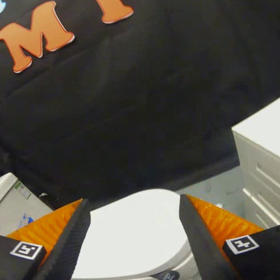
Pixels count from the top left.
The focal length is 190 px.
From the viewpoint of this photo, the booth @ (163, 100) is 95.3 cm away.
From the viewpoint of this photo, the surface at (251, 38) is 76.3 cm away.
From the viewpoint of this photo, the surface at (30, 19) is 66.9 cm away.
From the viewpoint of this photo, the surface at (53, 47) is 76.2 cm away.
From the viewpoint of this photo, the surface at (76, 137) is 100.0 cm away.
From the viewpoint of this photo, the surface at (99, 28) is 76.6 cm away.
